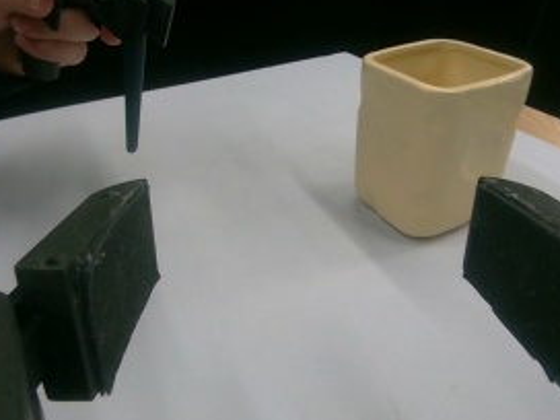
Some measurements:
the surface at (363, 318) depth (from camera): 257mm.
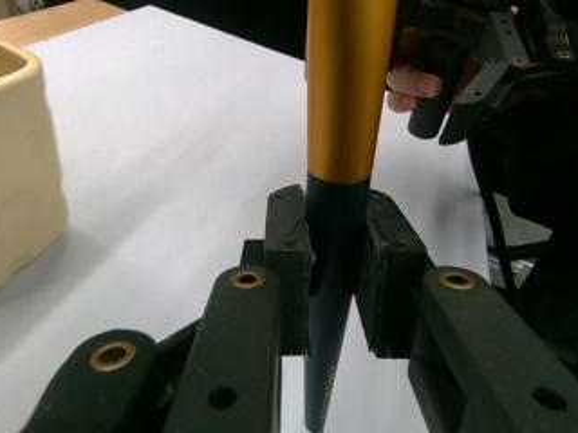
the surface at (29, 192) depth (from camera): 198mm.
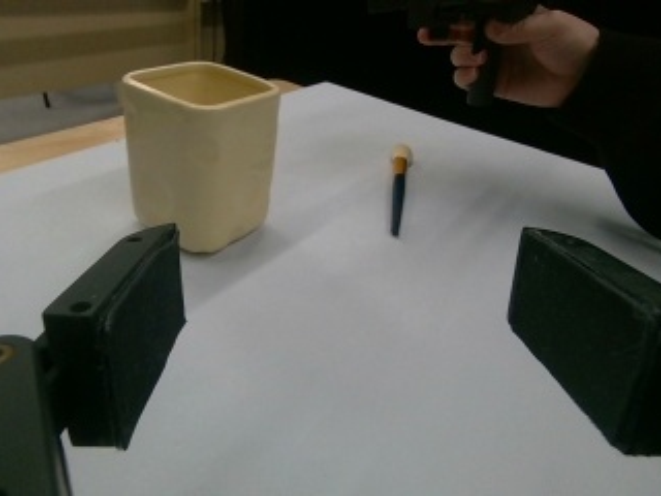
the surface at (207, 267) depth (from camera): 312mm.
